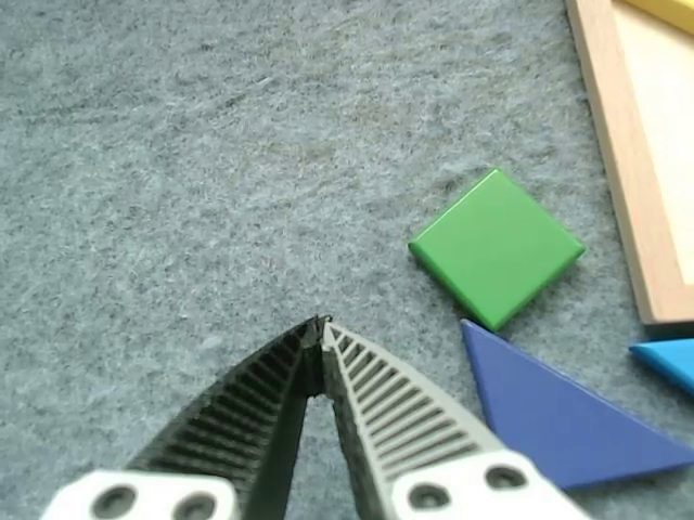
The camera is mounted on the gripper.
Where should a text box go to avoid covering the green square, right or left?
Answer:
left
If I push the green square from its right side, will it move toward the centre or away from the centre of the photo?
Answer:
toward the centre
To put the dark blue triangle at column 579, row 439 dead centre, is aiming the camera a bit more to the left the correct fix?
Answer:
no
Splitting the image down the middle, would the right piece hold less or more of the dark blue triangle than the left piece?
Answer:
more
